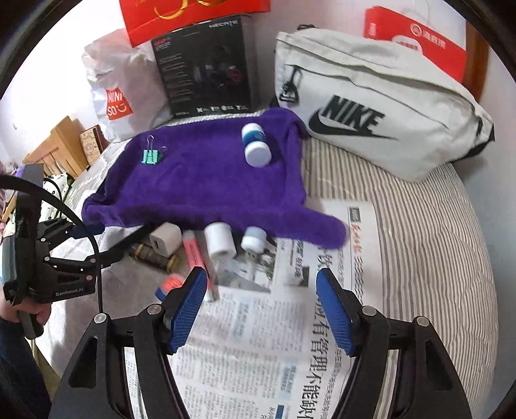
Before I do anything, I need to know how wide the blue-and-white plastic Vaseline bottle is. A rough figure will do. Tell me briefly.
Around 3 cm across.
Of the two, the white Nike bag at column 379, row 101 and the black product box, which is closest to the camera? Tell me briefly.
The white Nike bag, it seems.
How far is the purple towel from where the picture was taken? A rough figure will do. Tell me briefly.
That's 28 cm.
Tell me the distance from the camera to the blue-and-white plastic Vaseline bottle. A rough figure will do. Answer in a sentence.
The camera is 27 cm from the blue-and-white plastic Vaseline bottle.
